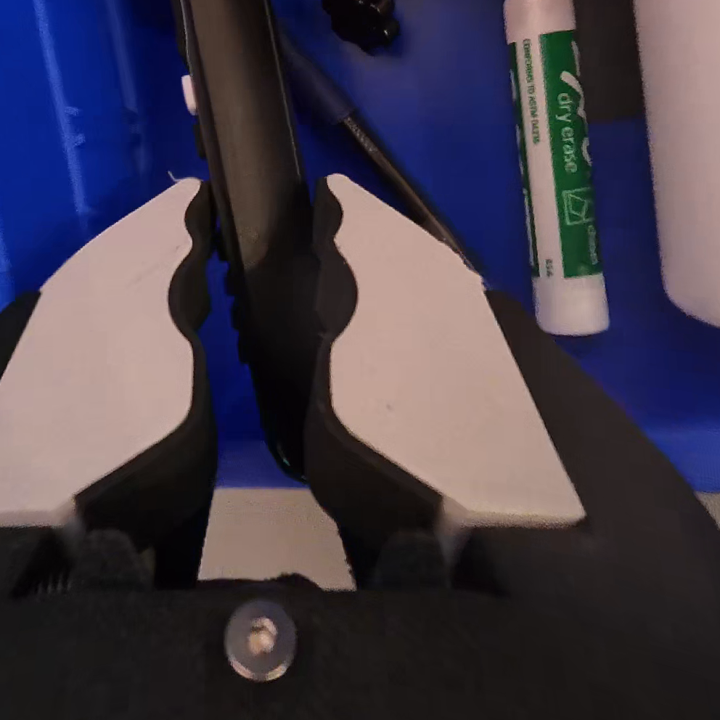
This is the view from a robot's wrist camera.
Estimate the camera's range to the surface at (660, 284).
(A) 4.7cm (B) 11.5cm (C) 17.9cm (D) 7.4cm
C

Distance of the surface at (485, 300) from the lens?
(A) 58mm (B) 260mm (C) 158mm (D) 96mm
D

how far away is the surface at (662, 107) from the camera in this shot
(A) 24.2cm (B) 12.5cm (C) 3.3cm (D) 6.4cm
B

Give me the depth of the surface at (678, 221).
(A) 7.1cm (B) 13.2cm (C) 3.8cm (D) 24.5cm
B

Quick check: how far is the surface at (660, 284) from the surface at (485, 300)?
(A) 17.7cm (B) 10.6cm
B

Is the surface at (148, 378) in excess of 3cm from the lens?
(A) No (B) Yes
B

